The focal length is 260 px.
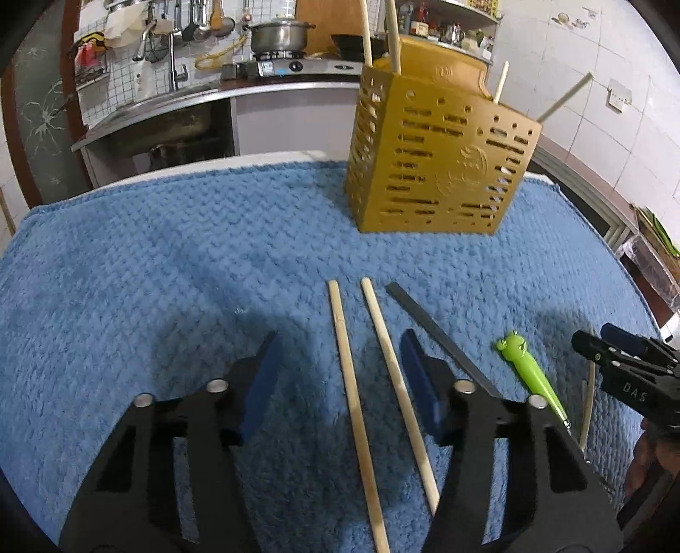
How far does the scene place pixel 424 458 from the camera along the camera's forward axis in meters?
0.102

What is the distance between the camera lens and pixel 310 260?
188 millimetres

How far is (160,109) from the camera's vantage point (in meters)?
0.582

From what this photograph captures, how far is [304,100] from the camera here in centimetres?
86.5

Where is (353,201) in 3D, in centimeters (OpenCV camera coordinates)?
(1.3, -6.2, 22.8)

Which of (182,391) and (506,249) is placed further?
(506,249)

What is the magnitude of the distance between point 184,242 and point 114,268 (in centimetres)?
7.2

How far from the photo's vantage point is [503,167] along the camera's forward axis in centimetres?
18.6

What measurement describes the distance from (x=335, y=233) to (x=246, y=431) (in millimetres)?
170

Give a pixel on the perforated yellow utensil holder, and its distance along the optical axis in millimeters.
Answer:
(437, 166), 177 millimeters

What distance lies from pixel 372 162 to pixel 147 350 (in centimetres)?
19.7

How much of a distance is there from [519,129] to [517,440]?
21.6 cm

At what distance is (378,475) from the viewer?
0.323 feet

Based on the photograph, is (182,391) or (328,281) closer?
(182,391)

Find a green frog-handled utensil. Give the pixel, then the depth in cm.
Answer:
[531,370], 12.9 cm

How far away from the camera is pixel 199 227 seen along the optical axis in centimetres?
19.9

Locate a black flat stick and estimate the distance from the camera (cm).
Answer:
(441, 340), 15.2 cm

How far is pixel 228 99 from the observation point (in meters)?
0.706

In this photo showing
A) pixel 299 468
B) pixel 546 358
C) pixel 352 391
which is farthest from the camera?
pixel 546 358

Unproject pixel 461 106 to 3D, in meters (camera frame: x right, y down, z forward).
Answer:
(0.084, -0.113, 0.140)

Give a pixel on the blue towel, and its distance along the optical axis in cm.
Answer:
(169, 255), 17.6 cm
